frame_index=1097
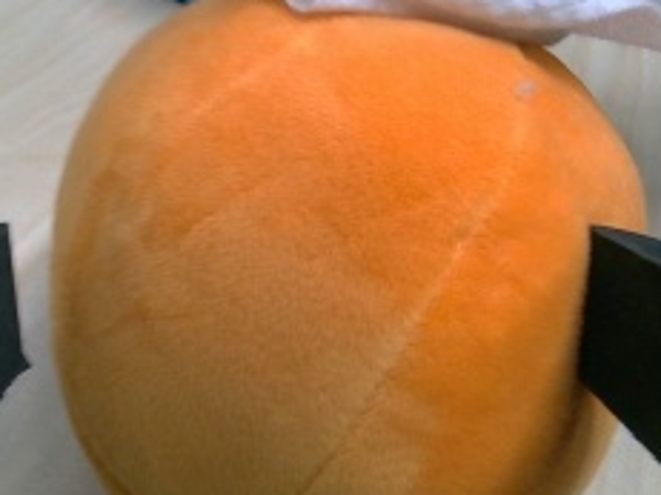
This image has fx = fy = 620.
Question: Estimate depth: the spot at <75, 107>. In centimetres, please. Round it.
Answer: ~22 cm.

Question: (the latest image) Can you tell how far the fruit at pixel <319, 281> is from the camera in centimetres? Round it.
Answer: ~9 cm.

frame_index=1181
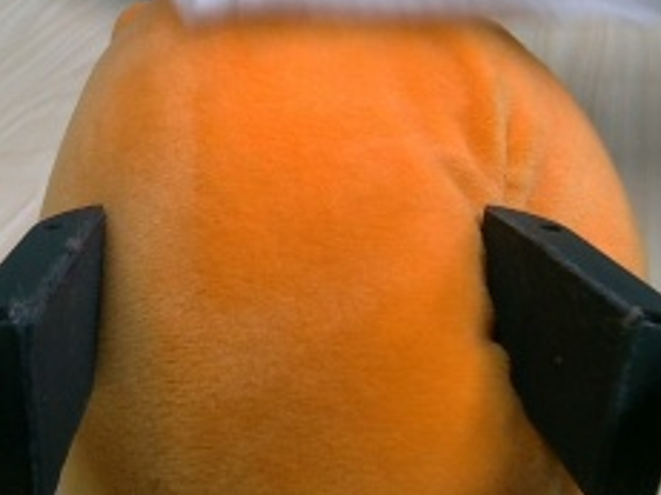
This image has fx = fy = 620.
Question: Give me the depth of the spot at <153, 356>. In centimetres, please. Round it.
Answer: ~8 cm.

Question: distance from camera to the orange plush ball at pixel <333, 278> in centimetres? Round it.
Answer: ~8 cm.

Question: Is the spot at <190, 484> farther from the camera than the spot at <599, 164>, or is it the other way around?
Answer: The spot at <599, 164>.

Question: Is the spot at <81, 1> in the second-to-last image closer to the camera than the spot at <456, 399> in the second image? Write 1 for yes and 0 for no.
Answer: 0

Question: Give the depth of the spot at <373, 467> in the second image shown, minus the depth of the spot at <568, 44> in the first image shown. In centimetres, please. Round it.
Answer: -27 cm.

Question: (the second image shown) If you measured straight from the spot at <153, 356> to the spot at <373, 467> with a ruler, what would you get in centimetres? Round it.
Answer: ~3 cm.

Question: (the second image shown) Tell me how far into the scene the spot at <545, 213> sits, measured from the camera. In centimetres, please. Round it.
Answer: ~10 cm.

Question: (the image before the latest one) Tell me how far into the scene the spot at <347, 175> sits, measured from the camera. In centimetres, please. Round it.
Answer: ~9 cm.

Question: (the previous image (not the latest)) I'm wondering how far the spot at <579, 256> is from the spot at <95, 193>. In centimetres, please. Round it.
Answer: ~7 cm.

